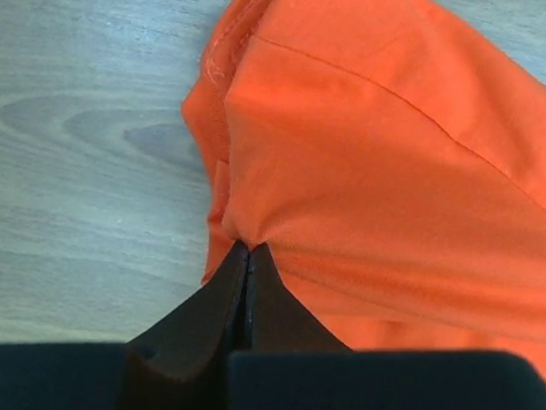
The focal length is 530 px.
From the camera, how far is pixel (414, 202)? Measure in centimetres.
Roughly 22.5 cm.

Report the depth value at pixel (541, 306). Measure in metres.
Pixel (541, 306) sits about 0.247 m away.

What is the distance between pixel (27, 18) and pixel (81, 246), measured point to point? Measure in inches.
Straight line: 3.7 in.

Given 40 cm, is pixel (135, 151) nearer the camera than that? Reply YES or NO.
YES

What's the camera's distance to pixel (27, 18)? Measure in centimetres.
Roughly 19.7 cm.

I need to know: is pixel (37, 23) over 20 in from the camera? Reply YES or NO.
NO

